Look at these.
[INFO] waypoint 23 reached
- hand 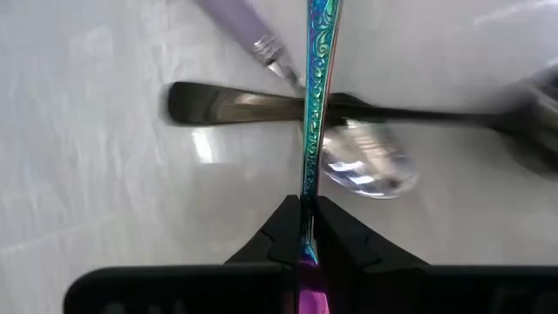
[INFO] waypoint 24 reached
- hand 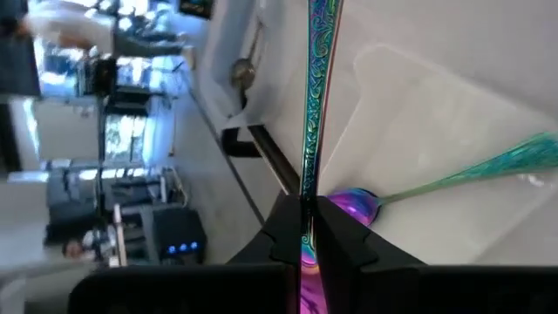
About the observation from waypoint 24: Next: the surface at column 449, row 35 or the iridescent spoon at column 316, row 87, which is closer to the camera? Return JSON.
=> {"result": "iridescent spoon at column 316, row 87"}
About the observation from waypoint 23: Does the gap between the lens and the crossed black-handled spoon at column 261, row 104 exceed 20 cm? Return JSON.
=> {"result": false}
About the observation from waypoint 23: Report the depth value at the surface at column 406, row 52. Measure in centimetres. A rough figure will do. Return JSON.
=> {"result_cm": 15}
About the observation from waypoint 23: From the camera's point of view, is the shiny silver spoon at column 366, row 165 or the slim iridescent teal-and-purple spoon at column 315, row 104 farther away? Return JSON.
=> {"result": "shiny silver spoon"}
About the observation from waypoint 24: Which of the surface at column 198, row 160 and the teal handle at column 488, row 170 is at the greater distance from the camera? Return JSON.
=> {"result": "surface at column 198, row 160"}
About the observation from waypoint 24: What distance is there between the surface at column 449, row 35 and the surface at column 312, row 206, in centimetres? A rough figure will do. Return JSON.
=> {"result_cm": 21}
